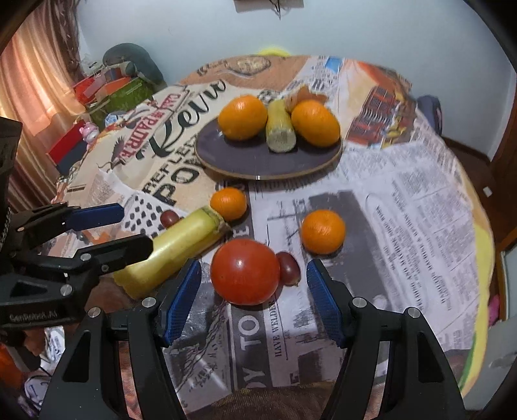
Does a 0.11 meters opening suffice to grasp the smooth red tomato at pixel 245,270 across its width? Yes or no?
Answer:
yes
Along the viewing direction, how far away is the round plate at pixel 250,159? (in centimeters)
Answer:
23.6 centimeters
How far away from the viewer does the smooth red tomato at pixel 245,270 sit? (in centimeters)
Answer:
12.0 centimeters
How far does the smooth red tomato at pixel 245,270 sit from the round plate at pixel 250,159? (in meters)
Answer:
0.153 meters
